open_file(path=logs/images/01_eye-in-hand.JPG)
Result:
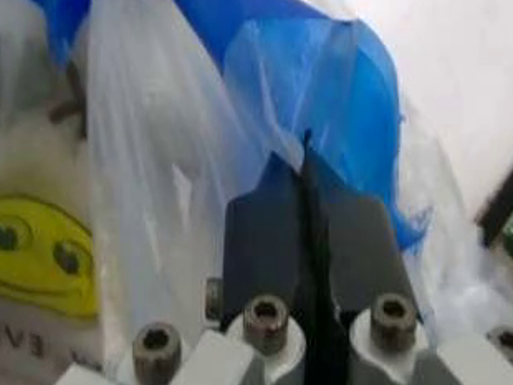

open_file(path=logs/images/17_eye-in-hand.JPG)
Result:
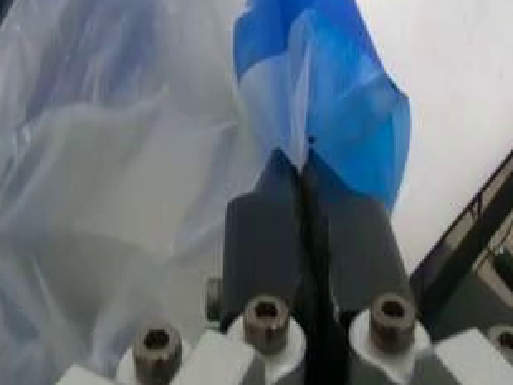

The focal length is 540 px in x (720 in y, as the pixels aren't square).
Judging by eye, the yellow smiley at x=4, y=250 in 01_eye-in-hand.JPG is 29.4 cm from the camera.
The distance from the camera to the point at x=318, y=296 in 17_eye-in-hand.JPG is 10.6 cm.
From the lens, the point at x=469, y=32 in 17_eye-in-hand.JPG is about 47.2 cm away.
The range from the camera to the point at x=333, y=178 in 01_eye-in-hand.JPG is 12.6 cm.
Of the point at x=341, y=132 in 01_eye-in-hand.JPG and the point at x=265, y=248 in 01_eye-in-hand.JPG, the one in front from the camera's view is the point at x=265, y=248 in 01_eye-in-hand.JPG.
